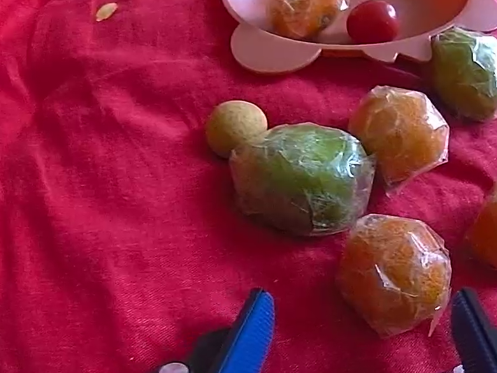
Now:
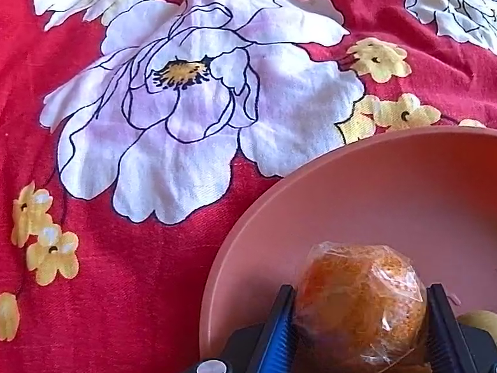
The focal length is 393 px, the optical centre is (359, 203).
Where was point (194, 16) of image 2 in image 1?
out of view
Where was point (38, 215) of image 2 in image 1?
out of view
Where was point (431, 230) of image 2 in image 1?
out of view
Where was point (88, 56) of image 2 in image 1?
out of view
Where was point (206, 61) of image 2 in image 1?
out of view
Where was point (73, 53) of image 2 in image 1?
out of view
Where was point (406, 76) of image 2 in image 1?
out of view
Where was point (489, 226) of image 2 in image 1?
out of view
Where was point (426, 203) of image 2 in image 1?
out of view
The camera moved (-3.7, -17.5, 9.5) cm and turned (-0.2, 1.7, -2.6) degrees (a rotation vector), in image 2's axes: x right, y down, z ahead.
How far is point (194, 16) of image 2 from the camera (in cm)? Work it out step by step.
Same point in image 1: out of view, so can't triangulate
Depth by eye ≈ 17.1 cm
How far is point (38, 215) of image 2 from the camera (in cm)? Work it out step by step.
Same point in image 1: out of view, so can't triangulate
Depth by eye ≈ 11.3 cm
